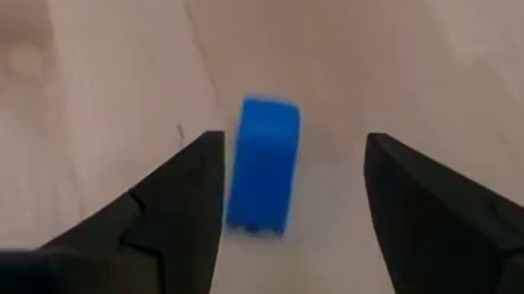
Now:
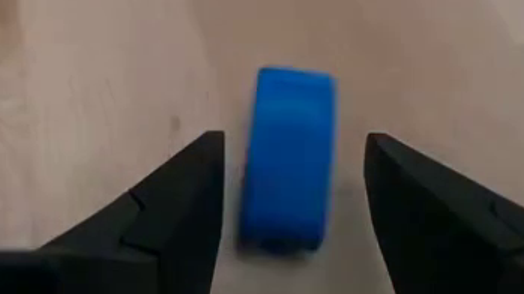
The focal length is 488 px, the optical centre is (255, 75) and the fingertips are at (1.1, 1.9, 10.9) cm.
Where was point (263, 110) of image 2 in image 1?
[245, 132]
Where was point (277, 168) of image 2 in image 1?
[254, 181]
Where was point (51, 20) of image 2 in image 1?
[81, 45]
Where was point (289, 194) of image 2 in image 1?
[262, 197]
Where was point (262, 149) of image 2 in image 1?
[243, 165]
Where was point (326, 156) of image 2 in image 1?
[290, 168]
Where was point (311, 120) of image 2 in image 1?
[280, 141]
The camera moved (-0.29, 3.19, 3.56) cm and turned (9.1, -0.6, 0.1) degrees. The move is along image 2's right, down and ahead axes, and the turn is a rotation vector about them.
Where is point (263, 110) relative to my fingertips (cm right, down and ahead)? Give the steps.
Same point in image 1: (245, 132)
Lens distortion: small
Corrected for the turn = (245, 132) rotated by (-9.1, 0.6, -0.1) degrees = (250, 213)
Disparity in y = 213 - 110 = 103 px
Pixels from centre = 213 - 75 = 138 px
Depth = (focal length * move down - pixels from centre * move ahead) / disparity = (488 * 3.19 - 138 * 3.56) / 103 = (1556.72 - 491.28) / 103 = 1065.44 / 103 = 10.3 cm
Right of the camera = (x - centre x) * depth / focal length = (263 - 255) * 10.3 / 488 = 0.2 cm
Down from the camera = (y - centre y) * depth / focal length = (110 - 75) * 10.3 / 488 = 0.7 cm
Offset = (right, down, depth) - fingertips = (0.2, 0.7, 10.3) - (1.1, 1.9, 10.9) = (-0.9, -1.2, -0.6) cm
Between the fingers? maybe
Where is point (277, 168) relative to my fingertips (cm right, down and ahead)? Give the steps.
Same point in image 1: (254, 181)
Lens distortion: small
Corrected for the turn = (254, 181) rotated by (-9.1, 0.6, -0.1) degrees = (259, 266)
Disparity in y = 266 - 168 = 98 px
Pixels from centre = 266 - 75 = 191 px
Depth = (focal length * move down - pixels from centre * move ahead) / disparity = (488 * 3.19 - 191 * 3.56) / 98 = (1556.72 - 679.96) / 98 = 876.76 / 98 = 8.9 cm
Right of the camera = (x - centre x) * depth / focal length = (277 - 255) * 8.9 / 488 = 0.4 cm
Down from the camera = (y - centre y) * depth / focal length = (168 - 75) * 8.9 / 488 = 1.7 cm
Offset = (right, down, depth) - fingertips = (0.4, 1.7, 8.9) - (1.1, 1.9, 10.9) = (-0.7, -0.2, -2.0) cm
Between the fingers? yes
